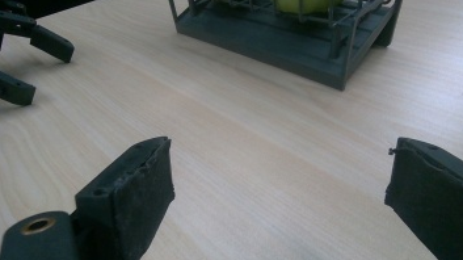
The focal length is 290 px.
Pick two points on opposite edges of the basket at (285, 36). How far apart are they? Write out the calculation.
Real span ≈ 24.0 cm
Opposite edges: (177, 32), (392, 32)
Span in pixels = 392 - 177 = 215 px
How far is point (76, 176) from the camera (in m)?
0.19
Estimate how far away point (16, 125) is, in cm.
23.9
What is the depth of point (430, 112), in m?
0.21
